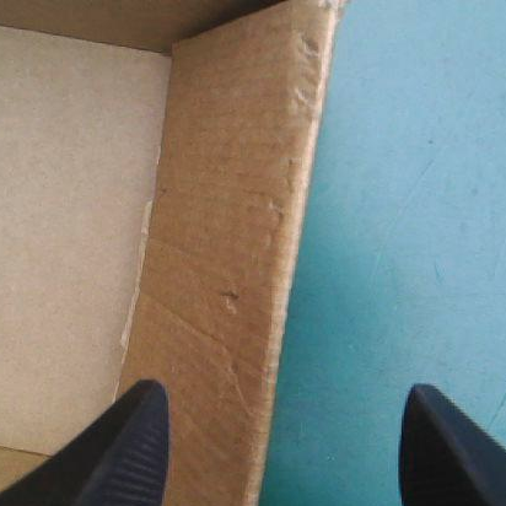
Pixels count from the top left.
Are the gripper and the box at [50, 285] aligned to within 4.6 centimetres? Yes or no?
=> No
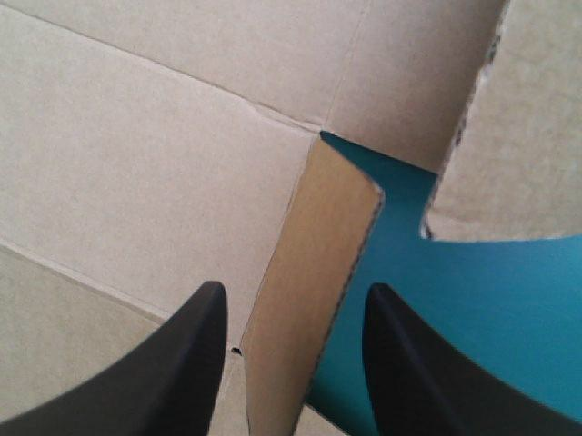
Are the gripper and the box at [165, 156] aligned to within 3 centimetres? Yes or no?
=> No
